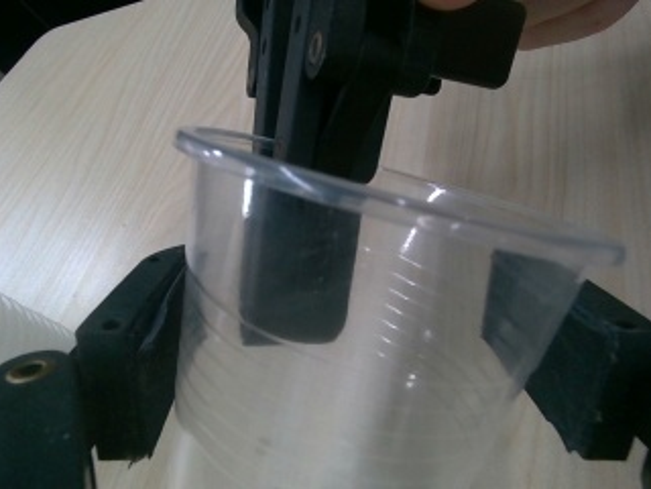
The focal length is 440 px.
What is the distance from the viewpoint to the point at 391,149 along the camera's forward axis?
0.224 meters

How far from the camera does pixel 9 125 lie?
1.310ft

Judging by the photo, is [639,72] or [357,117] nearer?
[357,117]

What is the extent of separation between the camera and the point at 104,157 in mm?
309

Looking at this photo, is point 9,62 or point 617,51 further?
point 9,62

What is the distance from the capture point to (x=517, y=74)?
0.226 m

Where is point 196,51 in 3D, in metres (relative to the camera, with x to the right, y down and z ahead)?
(-0.106, -0.157, 0.354)

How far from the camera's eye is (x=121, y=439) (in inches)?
2.73

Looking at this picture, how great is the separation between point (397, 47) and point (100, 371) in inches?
2.70

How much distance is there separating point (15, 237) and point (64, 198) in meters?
0.041

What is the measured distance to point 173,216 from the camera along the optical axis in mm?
249

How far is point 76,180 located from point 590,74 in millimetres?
317

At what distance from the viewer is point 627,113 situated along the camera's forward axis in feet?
0.634

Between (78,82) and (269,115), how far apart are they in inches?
14.77

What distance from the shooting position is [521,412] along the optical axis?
5.64 inches

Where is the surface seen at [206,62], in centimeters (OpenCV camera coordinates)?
(-9.3, -14.2, 33.9)

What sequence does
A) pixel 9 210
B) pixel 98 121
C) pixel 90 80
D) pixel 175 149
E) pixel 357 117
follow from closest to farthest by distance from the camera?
1. pixel 357 117
2. pixel 175 149
3. pixel 9 210
4. pixel 98 121
5. pixel 90 80
